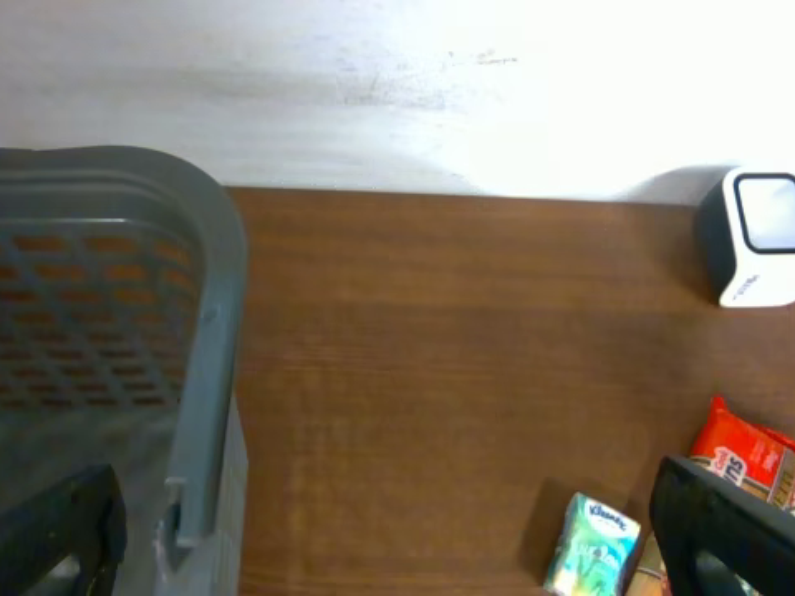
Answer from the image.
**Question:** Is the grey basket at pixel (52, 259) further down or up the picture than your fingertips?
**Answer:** up

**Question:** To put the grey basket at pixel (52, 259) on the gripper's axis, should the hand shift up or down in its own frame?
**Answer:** down

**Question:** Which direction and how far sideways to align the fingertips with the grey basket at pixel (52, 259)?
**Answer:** 177 mm to the left

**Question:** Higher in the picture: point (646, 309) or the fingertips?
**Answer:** point (646, 309)

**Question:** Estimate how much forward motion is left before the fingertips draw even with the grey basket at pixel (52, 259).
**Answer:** about 190 mm

